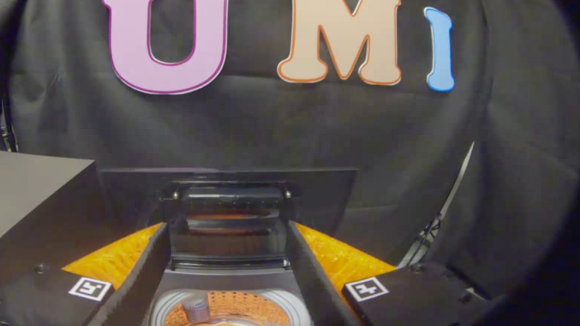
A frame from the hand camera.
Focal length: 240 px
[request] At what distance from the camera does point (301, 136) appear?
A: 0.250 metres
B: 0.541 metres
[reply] B
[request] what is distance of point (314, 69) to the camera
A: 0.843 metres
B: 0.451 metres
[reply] B
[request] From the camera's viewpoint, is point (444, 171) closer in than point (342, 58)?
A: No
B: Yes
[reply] A
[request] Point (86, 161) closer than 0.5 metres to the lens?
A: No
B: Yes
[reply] B
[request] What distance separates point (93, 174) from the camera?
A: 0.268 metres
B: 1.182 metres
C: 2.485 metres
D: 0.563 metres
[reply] A
